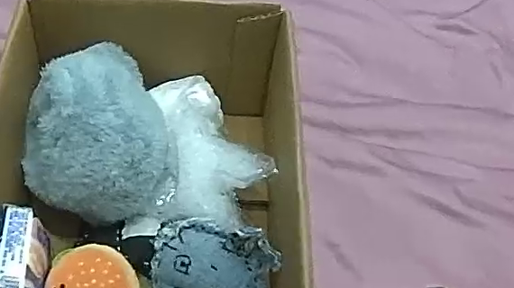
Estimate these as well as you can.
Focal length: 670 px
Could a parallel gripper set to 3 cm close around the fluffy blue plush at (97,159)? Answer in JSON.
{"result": false}
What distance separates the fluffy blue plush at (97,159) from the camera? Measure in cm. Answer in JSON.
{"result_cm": 32.8}
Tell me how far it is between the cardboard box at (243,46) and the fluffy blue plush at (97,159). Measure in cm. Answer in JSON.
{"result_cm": 11.3}
